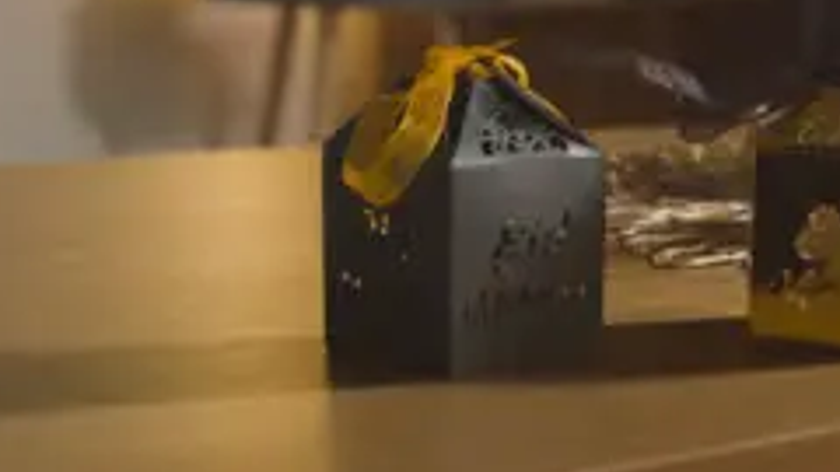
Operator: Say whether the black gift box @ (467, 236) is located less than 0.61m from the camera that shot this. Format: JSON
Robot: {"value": false}
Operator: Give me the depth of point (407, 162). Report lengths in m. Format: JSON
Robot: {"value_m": 1.057}
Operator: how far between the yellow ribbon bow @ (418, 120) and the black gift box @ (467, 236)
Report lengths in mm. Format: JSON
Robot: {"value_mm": 43}
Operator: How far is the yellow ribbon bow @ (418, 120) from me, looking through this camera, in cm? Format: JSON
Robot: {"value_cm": 105.9}
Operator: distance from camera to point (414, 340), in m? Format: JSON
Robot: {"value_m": 1.055}
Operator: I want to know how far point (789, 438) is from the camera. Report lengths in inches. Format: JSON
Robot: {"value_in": 39.4}
